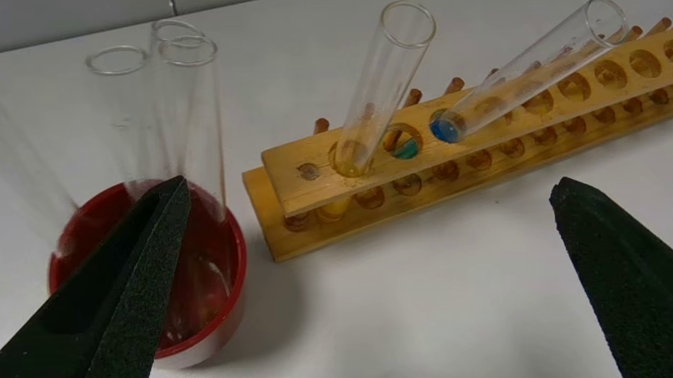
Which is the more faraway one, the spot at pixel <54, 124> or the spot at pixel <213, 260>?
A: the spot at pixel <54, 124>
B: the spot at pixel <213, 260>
A
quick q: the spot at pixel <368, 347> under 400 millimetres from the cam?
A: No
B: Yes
B
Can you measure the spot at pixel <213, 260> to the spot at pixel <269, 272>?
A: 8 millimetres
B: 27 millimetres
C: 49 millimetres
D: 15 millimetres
C
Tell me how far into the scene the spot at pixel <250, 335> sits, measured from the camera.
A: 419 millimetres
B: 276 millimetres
B
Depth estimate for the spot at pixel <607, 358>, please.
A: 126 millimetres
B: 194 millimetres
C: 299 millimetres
C
